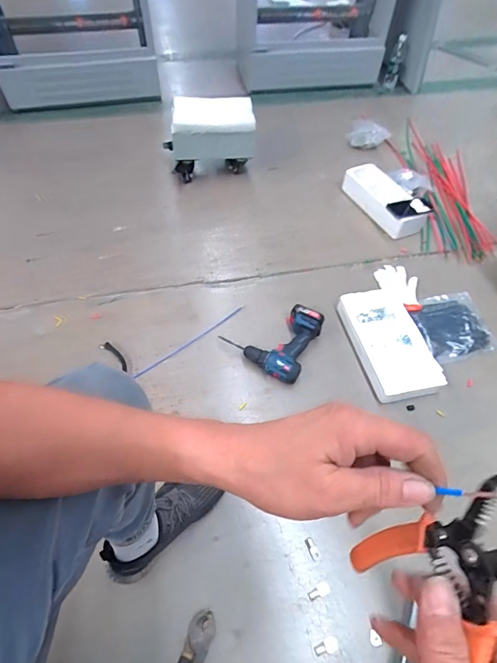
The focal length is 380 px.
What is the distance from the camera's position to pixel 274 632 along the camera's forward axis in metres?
0.69

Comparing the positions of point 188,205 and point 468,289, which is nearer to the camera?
point 468,289

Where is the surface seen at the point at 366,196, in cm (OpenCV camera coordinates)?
(43.4, -49.6, 140.9)

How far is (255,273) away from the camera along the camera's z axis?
1217 millimetres

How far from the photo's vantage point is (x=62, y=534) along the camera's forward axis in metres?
0.36

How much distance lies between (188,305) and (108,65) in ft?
4.50

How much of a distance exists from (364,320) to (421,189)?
2.255 feet

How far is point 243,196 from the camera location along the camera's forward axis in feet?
4.99

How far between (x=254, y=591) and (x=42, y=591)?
1.622 ft

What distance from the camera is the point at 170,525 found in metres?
0.70

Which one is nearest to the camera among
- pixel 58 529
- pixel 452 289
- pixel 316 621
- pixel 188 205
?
pixel 58 529

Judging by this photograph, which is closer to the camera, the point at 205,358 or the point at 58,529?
the point at 58,529

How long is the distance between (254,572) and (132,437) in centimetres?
62.4

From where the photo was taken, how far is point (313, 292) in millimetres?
1140

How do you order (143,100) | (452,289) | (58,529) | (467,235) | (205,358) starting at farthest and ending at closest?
1. (143,100)
2. (467,235)
3. (452,289)
4. (205,358)
5. (58,529)

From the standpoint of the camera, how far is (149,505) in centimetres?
55.5

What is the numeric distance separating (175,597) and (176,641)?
0.211 feet

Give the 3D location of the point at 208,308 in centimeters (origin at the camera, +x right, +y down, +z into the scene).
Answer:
(-11.8, -6.8, 112.8)

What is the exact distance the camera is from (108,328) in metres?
1.09

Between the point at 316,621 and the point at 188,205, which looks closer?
the point at 316,621

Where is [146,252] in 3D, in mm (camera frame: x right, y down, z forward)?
(-341, -264, 1281)

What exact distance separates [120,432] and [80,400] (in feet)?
0.17

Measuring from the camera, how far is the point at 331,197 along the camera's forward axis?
146.1cm
